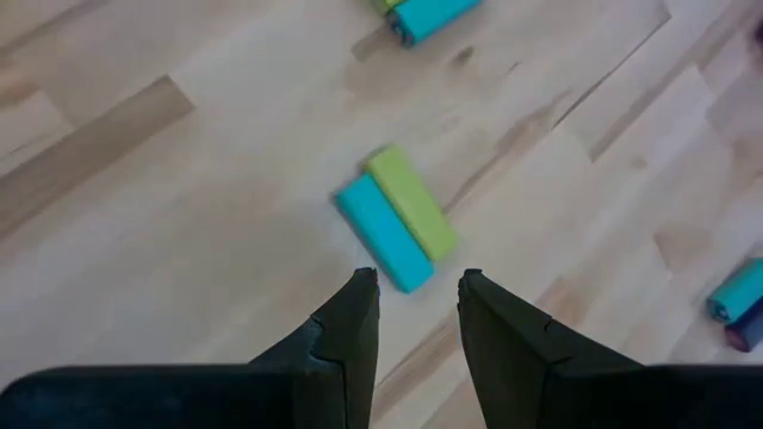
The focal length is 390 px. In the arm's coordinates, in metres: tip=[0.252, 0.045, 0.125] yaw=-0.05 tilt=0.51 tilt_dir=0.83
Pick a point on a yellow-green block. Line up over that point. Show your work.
Yellow-green block: pixel (390, 167)
Where the gripper would land: (328, 257)
Error right in the image ≈ 0.034 m
Error up in the image ≈ 0.056 m
Image right, in the arm's axes = (cos(yaw), sin(yaw)) = (cos(-0.05), sin(-0.05)) = (0.999, -0.050)
Image up, in the arm's axes = (-sin(yaw), cos(yaw)) = (0.050, 0.999)
Move = error right · image right + error up · image up = 0.034 · (0.999, -0.050) + 0.056 · (0.050, 0.999) = (0.037, 0.054) m
Goal = tip + move = (0.252, 0.045) + (0.037, 0.054) = (0.289, 0.099) m
Distance to move = √(0.037² + 0.054²) = 0.065 m
Lined up already (within 0.02 m)? 0.065 ≥ 0.02, so no
